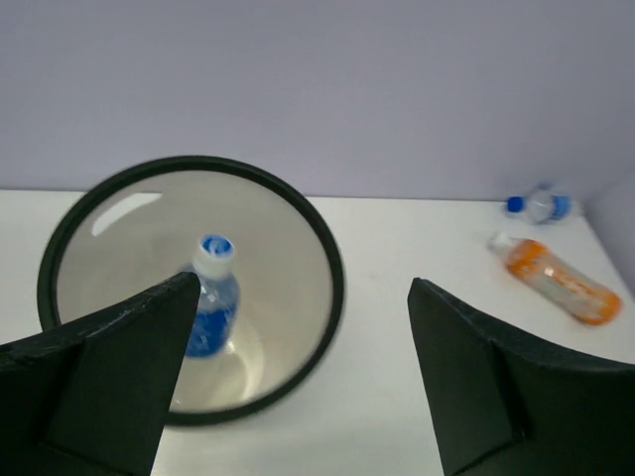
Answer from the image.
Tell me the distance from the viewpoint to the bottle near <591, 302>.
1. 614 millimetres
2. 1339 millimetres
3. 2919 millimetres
1
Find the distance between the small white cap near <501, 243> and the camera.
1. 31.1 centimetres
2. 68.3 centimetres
2
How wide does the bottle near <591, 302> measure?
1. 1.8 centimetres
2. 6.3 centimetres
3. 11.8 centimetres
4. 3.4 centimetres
2
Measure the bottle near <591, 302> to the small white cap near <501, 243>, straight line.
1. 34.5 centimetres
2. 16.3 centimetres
2
